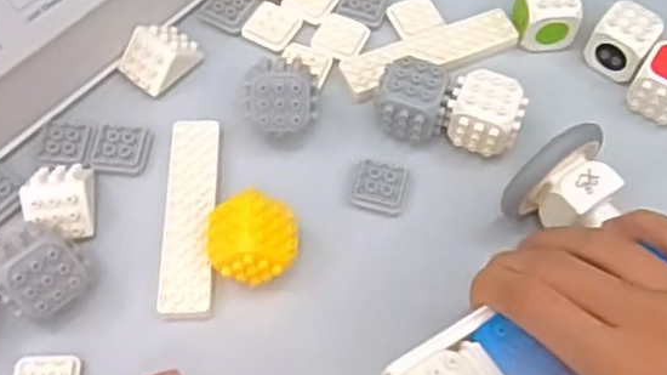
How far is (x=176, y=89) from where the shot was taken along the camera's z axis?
0.419 metres

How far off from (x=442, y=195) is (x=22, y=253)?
0.199 metres

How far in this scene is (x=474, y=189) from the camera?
39.5 cm

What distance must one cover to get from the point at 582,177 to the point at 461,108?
0.069 metres

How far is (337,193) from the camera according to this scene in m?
0.393

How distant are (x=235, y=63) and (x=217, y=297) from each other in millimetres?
137

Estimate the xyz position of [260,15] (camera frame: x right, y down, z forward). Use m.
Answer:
(-0.042, -0.098, 0.436)

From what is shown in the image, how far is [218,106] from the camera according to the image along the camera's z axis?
0.415 meters

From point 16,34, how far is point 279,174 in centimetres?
14.0

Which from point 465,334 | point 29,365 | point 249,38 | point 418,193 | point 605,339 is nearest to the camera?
point 605,339

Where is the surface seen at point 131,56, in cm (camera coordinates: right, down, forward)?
(-10.9, -7.1, 41.7)

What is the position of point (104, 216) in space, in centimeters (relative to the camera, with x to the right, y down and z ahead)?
(-11.2, 1.4, 38.3)

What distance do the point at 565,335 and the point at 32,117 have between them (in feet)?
0.918

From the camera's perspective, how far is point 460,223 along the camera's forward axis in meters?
0.387

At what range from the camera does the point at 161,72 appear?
0.408 meters

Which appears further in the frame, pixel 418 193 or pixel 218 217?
pixel 418 193

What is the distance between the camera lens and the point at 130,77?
0.419 metres

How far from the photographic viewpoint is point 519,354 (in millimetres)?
294

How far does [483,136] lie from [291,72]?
10.1 cm

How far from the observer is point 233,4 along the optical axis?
44.2 cm

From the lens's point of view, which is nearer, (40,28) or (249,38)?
(40,28)

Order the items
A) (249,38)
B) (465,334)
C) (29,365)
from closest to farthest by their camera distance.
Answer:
(465,334)
(29,365)
(249,38)

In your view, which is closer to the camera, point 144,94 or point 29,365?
point 29,365
